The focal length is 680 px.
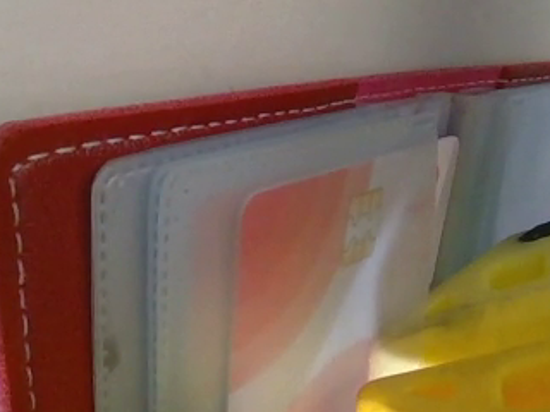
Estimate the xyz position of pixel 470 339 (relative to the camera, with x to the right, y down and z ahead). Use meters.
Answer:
(0.031, 0.021, 0.109)

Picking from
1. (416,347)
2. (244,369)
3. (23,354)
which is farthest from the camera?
(416,347)

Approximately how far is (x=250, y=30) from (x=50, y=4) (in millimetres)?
27

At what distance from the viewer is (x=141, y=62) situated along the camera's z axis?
0.07 m

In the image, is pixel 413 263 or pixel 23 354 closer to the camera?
pixel 23 354

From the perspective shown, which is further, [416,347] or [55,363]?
[416,347]

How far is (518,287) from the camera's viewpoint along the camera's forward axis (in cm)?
11.3

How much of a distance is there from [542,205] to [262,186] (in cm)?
8.6

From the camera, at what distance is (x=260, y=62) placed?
87 millimetres

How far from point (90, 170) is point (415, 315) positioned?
70 mm

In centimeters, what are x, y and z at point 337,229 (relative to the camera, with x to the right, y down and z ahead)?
(0.8, 0.3, 9.4)

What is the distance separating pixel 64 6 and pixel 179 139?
0.060 feet

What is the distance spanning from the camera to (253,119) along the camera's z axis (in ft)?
0.27

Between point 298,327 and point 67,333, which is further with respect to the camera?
point 298,327

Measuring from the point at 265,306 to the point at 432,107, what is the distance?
0.144 ft

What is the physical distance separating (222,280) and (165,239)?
0.036ft

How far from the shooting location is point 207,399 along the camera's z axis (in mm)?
84

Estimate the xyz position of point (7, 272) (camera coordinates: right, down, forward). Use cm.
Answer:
(-2.5, 0.6, 6.1)

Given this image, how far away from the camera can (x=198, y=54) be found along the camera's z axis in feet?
0.26

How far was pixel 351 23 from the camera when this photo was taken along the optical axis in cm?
9.8

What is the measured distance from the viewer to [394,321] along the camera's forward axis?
11.4 centimetres

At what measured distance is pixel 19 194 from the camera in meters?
0.06

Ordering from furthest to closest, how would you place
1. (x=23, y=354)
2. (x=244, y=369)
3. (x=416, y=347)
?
(x=416, y=347), (x=244, y=369), (x=23, y=354)
